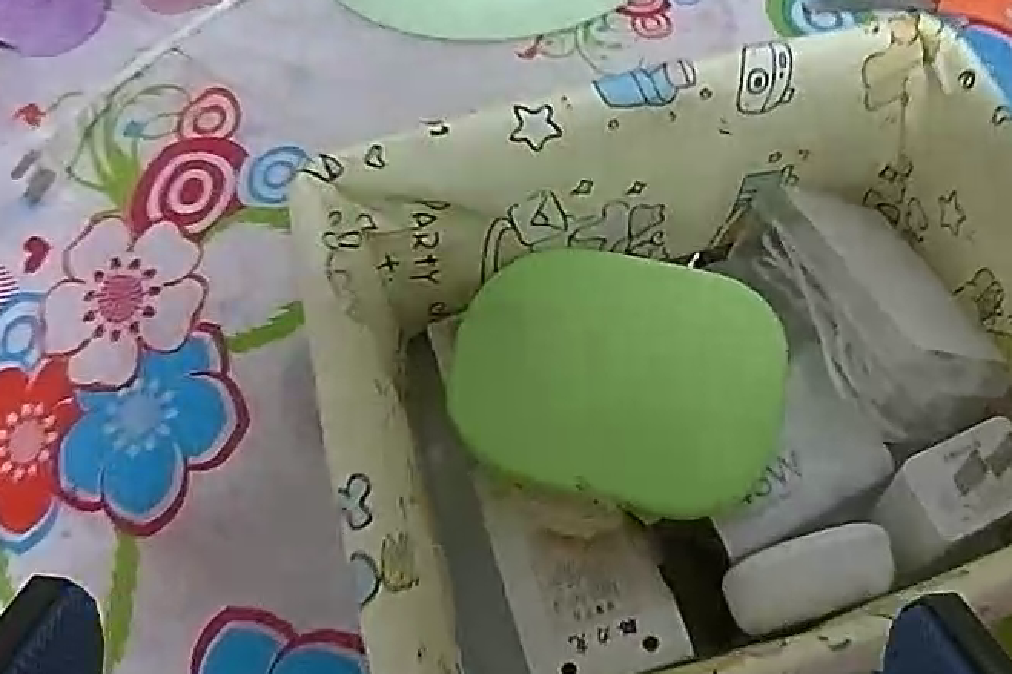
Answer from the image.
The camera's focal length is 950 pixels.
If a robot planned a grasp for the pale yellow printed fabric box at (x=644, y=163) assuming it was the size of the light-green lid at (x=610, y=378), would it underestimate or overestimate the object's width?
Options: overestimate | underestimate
underestimate
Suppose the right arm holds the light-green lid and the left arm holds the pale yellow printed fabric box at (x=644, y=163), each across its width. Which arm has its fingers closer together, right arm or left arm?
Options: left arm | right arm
right arm
